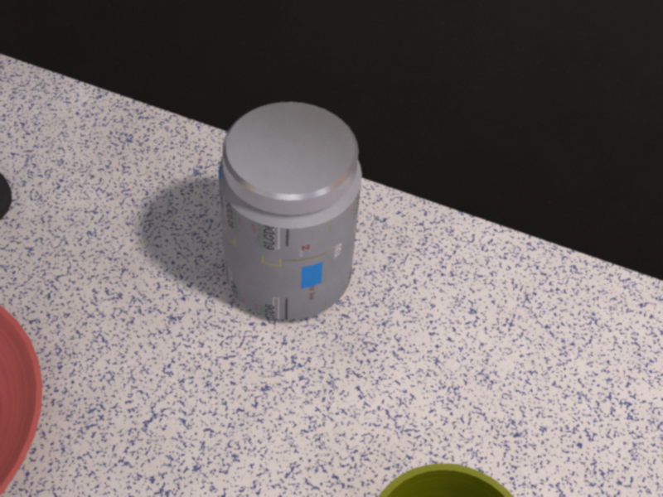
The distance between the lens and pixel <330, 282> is 0.509m.
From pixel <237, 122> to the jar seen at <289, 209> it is 0.059m.
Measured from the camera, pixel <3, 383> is 0.482m away.
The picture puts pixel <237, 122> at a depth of 0.475m.
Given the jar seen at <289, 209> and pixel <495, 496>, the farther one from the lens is the jar seen at <289, 209>.
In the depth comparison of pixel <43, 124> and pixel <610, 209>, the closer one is pixel <43, 124>.
